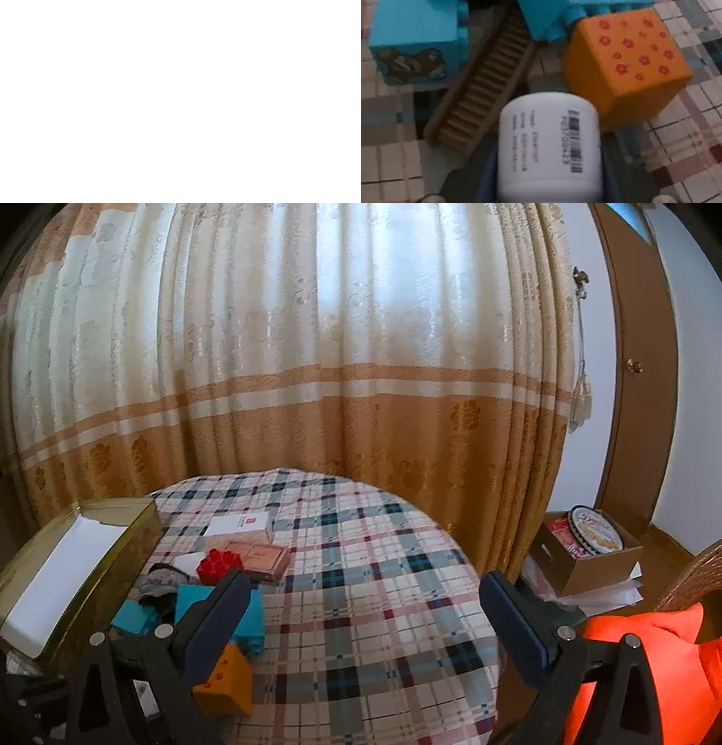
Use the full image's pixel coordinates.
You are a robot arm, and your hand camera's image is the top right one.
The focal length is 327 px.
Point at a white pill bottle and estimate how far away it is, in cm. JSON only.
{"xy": [547, 122], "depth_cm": 9.9}
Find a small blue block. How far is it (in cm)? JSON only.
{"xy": [420, 36], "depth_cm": 12.5}
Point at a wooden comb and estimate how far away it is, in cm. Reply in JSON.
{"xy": [486, 89], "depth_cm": 13.6}
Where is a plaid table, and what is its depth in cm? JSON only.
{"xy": [717, 122], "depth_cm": 15.0}
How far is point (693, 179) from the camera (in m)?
0.130
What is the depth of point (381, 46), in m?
0.120
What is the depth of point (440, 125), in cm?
12.2
